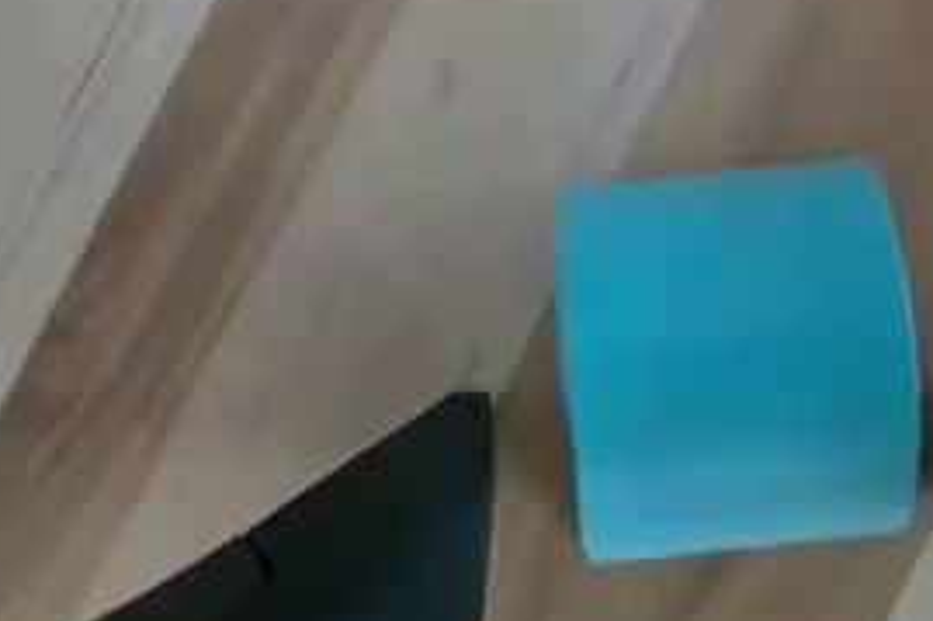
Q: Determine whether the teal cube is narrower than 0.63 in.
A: no
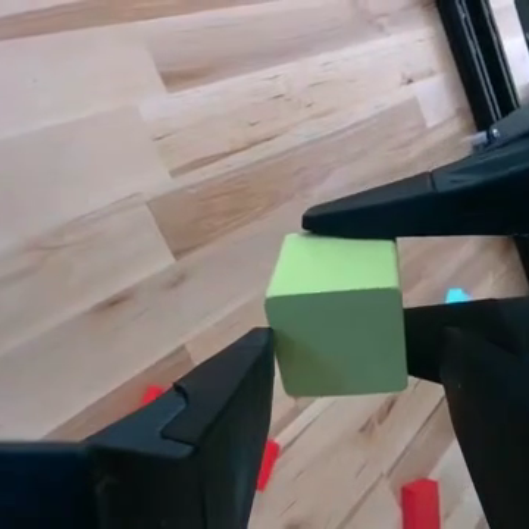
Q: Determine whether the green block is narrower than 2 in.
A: yes
